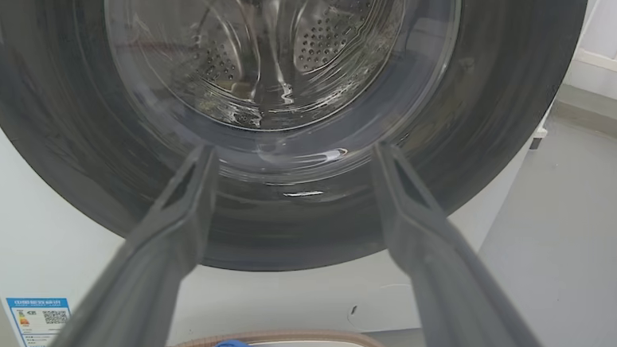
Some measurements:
line length the surface at [385, 333] to the surface at [115, 17]: 59.5 cm
nearest pick (the surface at [385, 333], the surface at [33, 53]): The surface at [33, 53]
camera proximity the surface at [30, 43] vs the surface at [602, 273]: The surface at [30, 43]
the surface at [602, 273] / the surface at [60, 103] distance: 102.0 cm
